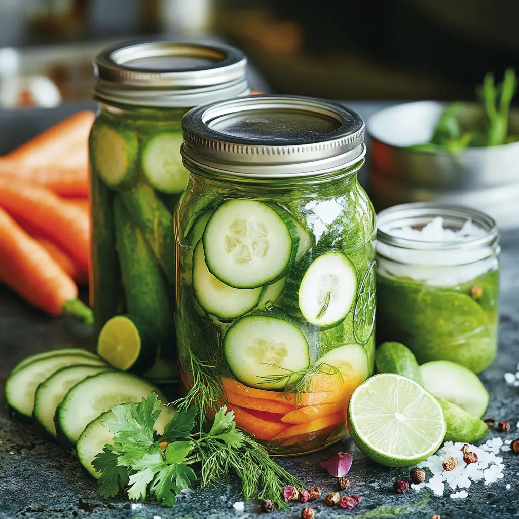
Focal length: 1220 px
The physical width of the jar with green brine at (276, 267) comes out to 0.080 meters.
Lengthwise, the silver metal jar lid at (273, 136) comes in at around 0.073 meters.
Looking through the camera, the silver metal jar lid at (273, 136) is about 0.500 meters away.
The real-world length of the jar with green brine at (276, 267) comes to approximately 0.147 meters.
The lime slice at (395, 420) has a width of 0.042 meters.
